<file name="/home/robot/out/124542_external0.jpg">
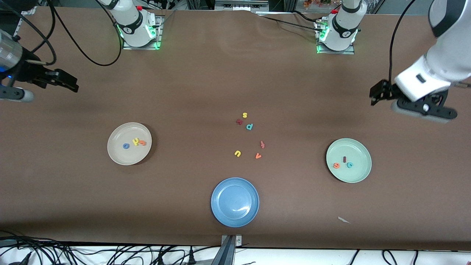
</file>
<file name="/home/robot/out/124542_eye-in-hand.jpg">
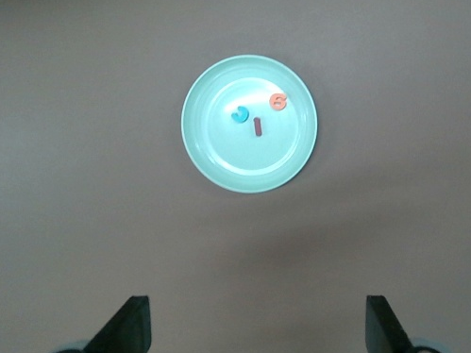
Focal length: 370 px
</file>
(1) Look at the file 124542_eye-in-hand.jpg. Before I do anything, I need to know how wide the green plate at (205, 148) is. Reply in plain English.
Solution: Maybe 197 millimeters.
